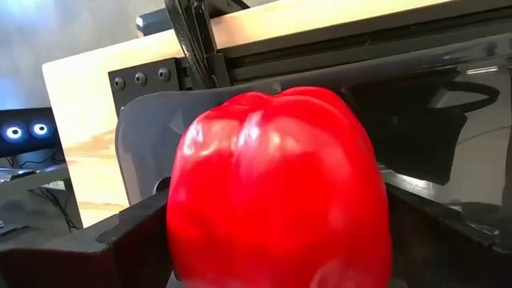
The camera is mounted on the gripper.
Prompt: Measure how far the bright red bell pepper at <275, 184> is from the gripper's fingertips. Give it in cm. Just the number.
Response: 3.9

